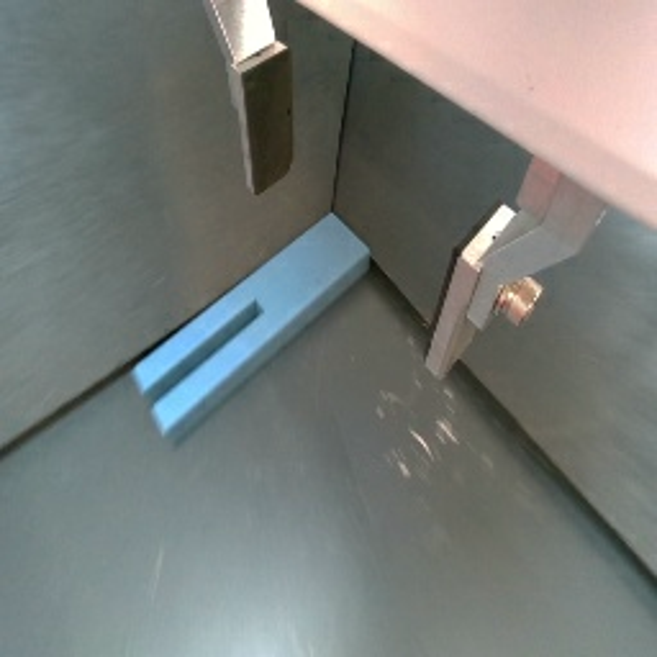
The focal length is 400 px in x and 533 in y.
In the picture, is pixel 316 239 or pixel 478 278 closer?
pixel 478 278

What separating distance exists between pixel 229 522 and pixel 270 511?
2.1 cm

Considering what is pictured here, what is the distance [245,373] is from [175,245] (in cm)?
7.3

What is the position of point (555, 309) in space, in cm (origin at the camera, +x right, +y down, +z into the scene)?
(11.9, -0.8, 20.2)

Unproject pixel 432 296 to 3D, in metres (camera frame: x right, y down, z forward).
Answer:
(0.067, -0.016, 0.240)

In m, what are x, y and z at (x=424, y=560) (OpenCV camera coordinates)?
(0.049, 0.082, 0.190)

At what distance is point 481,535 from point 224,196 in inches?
8.08

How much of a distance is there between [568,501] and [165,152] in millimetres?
263

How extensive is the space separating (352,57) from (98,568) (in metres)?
0.28

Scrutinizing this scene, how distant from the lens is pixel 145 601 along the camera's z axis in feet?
0.61

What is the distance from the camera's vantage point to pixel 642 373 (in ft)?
0.59

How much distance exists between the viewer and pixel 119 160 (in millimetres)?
227

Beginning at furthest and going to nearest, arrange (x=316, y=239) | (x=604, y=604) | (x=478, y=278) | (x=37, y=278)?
(x=316, y=239)
(x=37, y=278)
(x=604, y=604)
(x=478, y=278)

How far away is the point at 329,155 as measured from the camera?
28.4 centimetres

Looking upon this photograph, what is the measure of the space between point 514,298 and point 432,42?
5.7 cm

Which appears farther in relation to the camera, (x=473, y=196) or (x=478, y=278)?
(x=473, y=196)

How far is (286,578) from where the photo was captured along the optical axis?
0.618 feet

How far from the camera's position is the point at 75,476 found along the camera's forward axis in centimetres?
21.4

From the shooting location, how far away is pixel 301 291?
25.0 centimetres

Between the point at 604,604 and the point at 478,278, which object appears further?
the point at 604,604

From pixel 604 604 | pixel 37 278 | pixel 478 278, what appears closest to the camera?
pixel 478 278

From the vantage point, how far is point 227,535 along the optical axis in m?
0.20

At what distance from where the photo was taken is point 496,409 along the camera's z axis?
22.5cm
